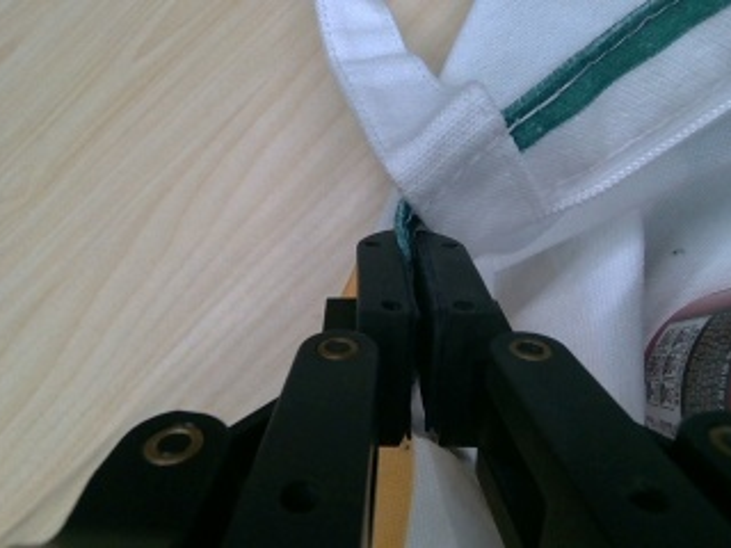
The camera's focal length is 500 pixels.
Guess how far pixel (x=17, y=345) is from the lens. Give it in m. About 0.199m from the camera.
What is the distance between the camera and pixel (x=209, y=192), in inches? Its depth is about 7.5in.
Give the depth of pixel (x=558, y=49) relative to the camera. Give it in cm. Looks like 16.7cm.
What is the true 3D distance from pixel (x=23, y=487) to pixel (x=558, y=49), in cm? Somewhere around 25.1cm.
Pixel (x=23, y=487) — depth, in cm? 18.8cm, roughly.
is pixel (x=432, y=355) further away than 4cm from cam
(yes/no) Yes.
